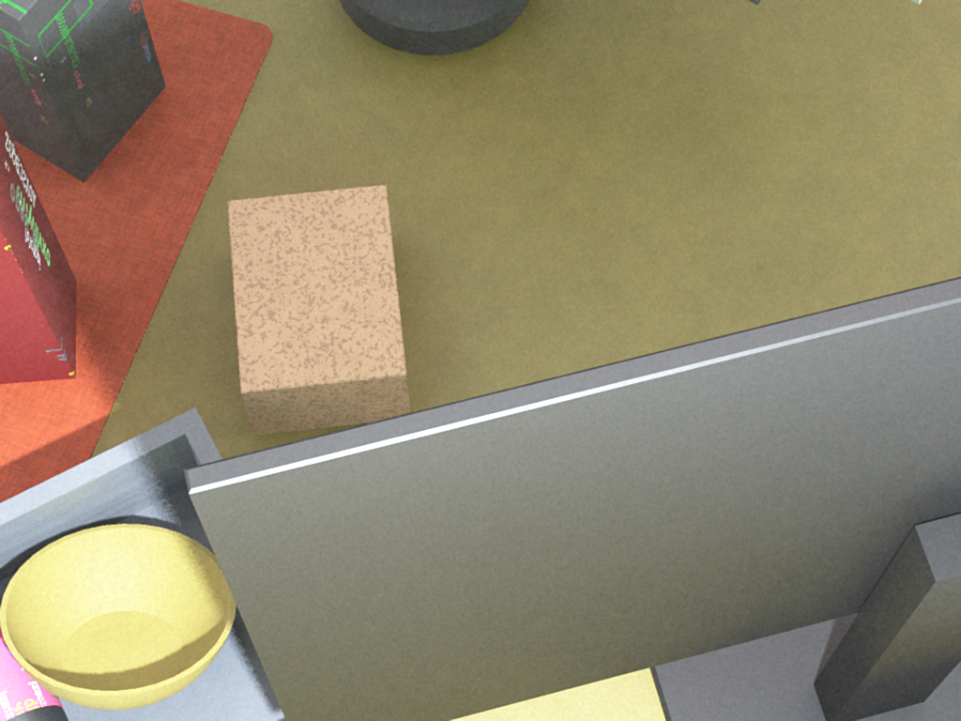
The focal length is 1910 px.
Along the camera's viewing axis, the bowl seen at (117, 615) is 105.3cm out.
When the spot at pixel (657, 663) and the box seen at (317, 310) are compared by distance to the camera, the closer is the spot at pixel (657, 663).
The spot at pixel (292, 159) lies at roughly 118.3cm from the camera.
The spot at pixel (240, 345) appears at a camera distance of 106.1cm.
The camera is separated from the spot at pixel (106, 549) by 105.3cm.
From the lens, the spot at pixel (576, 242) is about 115.9cm away.
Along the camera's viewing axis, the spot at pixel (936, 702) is 103.6cm out.
